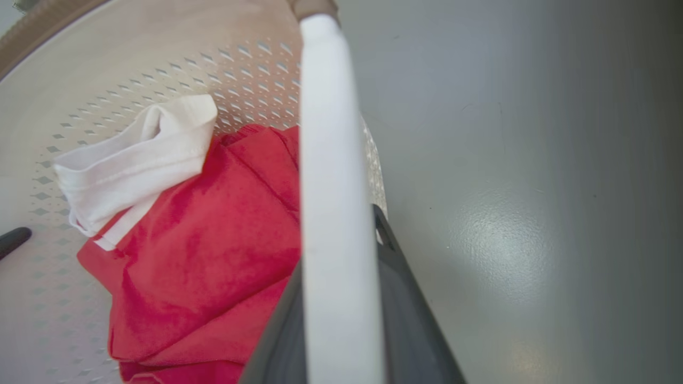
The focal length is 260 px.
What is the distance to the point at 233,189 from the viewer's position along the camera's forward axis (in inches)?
5.89

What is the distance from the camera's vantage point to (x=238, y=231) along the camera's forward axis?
145 millimetres

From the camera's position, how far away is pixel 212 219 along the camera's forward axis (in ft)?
0.477

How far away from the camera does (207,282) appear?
0.142 meters

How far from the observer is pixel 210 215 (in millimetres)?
146
